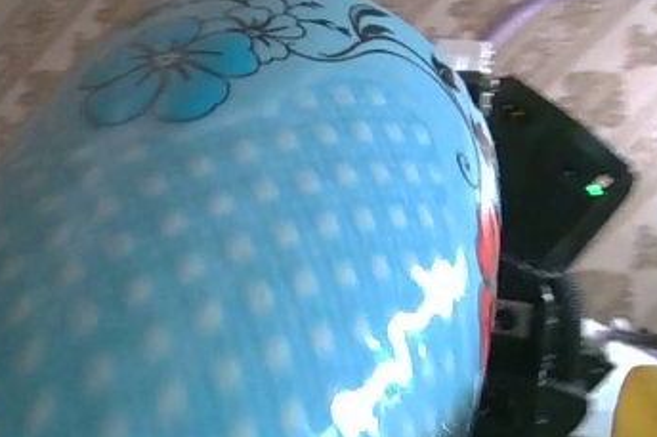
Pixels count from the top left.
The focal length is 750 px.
* **TCP aim correction toward the blue mug near x=184, y=357:** 0.2 inches to the left; 1.0 inches up
